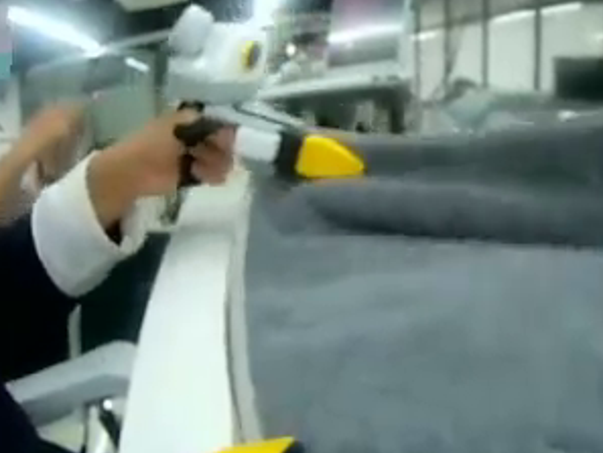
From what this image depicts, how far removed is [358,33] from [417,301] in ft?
2.324

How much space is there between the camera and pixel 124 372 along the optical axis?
0.382 m

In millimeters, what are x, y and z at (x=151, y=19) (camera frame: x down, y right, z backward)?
(-2370, -1997, -4502)

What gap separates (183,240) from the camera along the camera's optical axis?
38.1 cm

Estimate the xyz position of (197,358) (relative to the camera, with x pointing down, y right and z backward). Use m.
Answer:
(0.061, -0.054, -0.199)

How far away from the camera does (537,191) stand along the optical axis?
0.226 meters

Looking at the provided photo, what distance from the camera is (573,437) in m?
0.093

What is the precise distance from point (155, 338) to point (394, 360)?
14.1 centimetres

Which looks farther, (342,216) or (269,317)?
(342,216)

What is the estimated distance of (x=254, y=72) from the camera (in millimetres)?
348

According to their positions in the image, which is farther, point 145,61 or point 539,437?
point 145,61

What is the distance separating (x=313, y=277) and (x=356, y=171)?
0.119m

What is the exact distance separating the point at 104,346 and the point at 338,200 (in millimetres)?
303

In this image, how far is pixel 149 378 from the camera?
18.9cm

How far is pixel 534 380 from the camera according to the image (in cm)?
12.0

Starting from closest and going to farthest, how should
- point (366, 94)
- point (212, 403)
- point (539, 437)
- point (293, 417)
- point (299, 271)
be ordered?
point (539, 437), point (293, 417), point (212, 403), point (299, 271), point (366, 94)

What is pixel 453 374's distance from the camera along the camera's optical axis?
133 mm

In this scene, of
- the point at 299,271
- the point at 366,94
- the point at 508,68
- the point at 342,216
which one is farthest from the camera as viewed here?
the point at 508,68

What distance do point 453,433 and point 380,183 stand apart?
0.204 meters

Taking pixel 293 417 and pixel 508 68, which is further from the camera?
pixel 508 68

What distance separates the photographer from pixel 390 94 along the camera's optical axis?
0.689 metres

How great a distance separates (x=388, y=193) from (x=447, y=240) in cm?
5.1

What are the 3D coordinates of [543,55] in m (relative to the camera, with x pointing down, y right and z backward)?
(-1.821, 2.310, -3.623)
